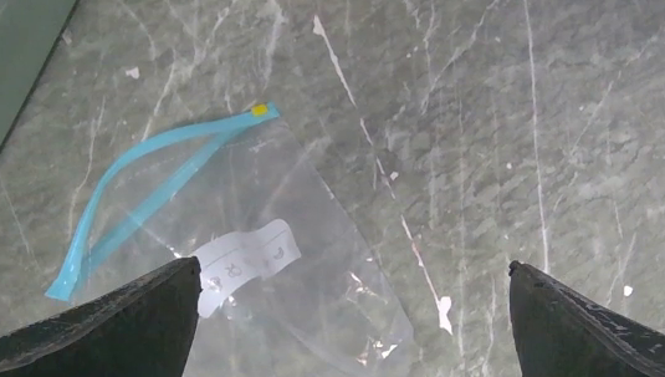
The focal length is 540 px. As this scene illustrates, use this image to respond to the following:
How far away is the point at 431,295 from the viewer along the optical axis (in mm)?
474

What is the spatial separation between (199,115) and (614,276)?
0.415 m

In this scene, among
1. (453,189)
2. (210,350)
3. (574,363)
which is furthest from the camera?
(453,189)

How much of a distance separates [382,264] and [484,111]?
0.179 metres

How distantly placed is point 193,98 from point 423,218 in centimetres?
24.0

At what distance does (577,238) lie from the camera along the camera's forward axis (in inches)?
19.21

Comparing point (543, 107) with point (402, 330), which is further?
point (543, 107)

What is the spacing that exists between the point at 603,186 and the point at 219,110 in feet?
1.224

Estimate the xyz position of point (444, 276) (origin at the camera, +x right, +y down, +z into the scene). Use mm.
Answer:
(102, 80, 478)

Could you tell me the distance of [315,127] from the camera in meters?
0.507

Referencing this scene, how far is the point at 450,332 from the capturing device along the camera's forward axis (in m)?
0.467

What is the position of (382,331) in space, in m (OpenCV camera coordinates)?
(0.044, 0.125, 0.464)

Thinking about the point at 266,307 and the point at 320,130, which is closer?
the point at 266,307

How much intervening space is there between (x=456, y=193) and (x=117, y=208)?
0.305 meters

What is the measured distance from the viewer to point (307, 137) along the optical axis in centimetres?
50.5

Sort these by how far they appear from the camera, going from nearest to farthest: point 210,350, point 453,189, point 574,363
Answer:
point 574,363
point 210,350
point 453,189

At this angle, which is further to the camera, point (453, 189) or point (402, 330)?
point (453, 189)

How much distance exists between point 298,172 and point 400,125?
10.7cm

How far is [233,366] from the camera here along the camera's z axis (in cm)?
45.8

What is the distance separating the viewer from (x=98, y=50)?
519mm

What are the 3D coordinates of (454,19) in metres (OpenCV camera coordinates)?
(0.123, -0.169, 0.536)

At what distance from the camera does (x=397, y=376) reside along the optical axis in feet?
1.503

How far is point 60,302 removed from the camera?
46.7cm
